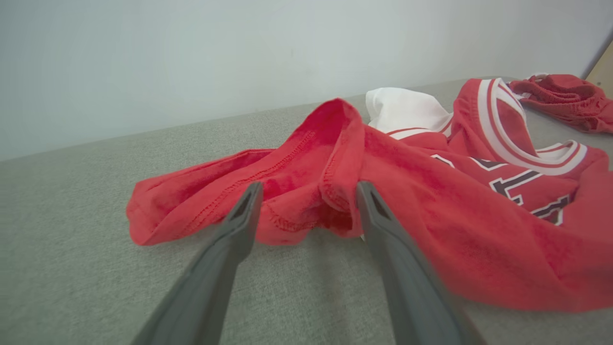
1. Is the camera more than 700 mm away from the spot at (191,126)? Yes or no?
No
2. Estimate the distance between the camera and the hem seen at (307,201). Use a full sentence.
The hem seen at (307,201) is at a depth of 131 mm.
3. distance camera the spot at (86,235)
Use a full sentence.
Seen from the camera, the spot at (86,235) lies at a depth of 167 mm.
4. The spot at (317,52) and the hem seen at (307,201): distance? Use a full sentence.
From the spot at (317,52) to the hem seen at (307,201) it is 431 mm.
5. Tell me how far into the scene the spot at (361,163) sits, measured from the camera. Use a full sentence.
The photo places the spot at (361,163) at a depth of 142 mm.
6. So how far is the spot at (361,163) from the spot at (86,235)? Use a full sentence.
The distance separating the spot at (361,163) and the spot at (86,235) is roughly 207 mm.
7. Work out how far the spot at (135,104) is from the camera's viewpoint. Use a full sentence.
The estimated depth of the spot at (135,104) from the camera is 395 mm.
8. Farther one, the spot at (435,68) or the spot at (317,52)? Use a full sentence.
Of the pair the spot at (435,68) and the spot at (317,52), the one farther out is the spot at (435,68).
